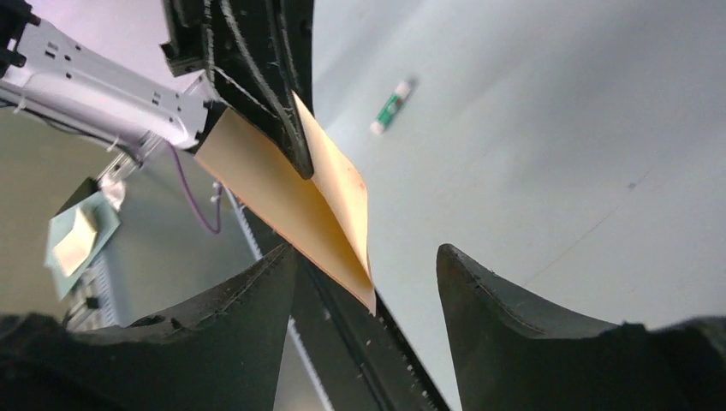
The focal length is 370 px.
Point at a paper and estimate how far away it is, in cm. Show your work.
Position in the image: (313, 209)
Opposite edges: (279, 234), (347, 159)
Size in the image = sqrt((347 - 279)**2 + (234 - 159)**2) = 101 px
Actual size ~ 5.3 cm
Depth = focal length * actual size / size in the image = 370 * 5.3 / 101 = 19.4 cm
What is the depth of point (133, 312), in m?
0.692
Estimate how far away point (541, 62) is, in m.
0.471
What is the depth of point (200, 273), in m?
0.638
